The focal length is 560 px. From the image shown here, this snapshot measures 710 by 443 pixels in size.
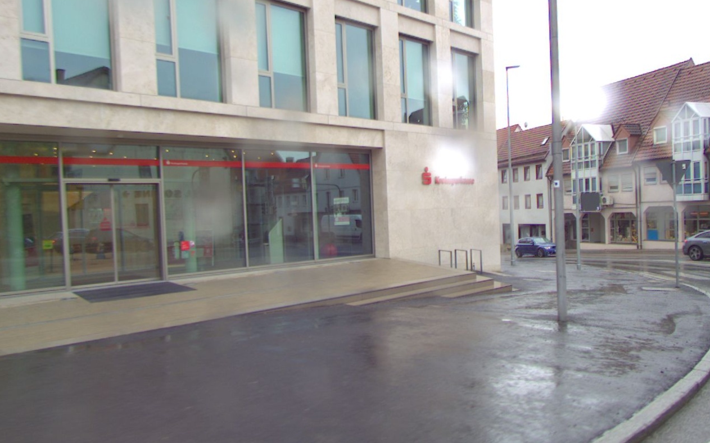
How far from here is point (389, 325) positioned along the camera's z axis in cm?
1795

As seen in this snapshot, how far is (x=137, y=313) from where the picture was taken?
30.6 feet

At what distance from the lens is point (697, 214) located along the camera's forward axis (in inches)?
1823

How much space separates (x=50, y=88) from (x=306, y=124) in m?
6.59

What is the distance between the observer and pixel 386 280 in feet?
39.8

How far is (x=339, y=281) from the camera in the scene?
12638mm

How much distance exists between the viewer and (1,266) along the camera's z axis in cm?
1196

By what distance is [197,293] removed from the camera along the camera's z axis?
11590 mm

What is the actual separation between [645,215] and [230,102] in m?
38.6

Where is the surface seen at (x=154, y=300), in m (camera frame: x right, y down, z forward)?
(-3.96, 1.51, 11.00)

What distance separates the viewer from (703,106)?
124 feet

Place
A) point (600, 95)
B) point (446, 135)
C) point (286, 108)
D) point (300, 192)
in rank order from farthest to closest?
point (300, 192) > point (600, 95) > point (446, 135) > point (286, 108)

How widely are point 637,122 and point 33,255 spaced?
44.8m

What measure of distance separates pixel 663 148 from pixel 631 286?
3193 centimetres

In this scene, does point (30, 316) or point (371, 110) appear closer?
point (30, 316)

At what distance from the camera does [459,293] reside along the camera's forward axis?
38.7ft

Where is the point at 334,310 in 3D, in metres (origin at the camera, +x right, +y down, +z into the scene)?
(-0.35, 1.47, 9.59)

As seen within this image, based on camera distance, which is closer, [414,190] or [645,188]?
[414,190]

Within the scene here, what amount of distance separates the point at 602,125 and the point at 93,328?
4748 cm

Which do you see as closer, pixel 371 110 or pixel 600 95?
pixel 371 110

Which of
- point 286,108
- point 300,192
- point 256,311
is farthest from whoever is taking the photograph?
point 300,192

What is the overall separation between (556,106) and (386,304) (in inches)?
172

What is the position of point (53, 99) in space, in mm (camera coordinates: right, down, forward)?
(-6188, -2414, 11421)
